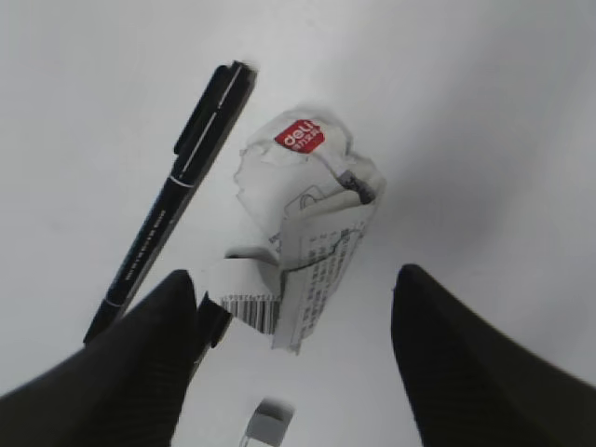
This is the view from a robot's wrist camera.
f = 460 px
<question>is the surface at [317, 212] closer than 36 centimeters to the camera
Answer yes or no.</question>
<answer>Yes.</answer>
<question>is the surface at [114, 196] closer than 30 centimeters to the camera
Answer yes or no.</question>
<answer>Yes.</answer>
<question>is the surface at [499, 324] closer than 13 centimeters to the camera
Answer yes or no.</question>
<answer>No.</answer>
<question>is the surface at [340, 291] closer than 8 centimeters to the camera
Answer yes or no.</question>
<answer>No.</answer>
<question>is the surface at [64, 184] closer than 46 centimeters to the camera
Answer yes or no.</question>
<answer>Yes.</answer>
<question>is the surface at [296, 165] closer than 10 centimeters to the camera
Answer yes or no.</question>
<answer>No.</answer>
